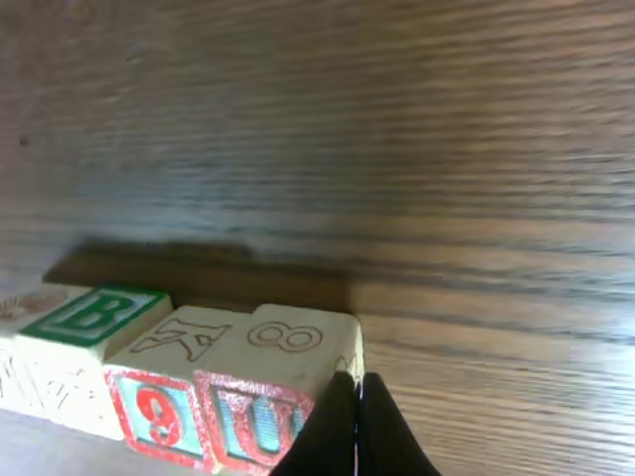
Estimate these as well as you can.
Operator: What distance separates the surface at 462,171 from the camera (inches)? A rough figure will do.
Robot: Approximately 4 in
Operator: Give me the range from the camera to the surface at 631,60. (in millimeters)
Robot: Approximately 72 mm
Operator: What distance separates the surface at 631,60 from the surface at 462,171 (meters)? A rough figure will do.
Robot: Approximately 0.04 m
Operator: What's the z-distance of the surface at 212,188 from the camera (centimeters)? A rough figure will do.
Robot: Approximately 12 cm
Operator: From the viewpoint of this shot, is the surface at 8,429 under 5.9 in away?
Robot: Nope
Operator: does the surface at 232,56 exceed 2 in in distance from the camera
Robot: Yep
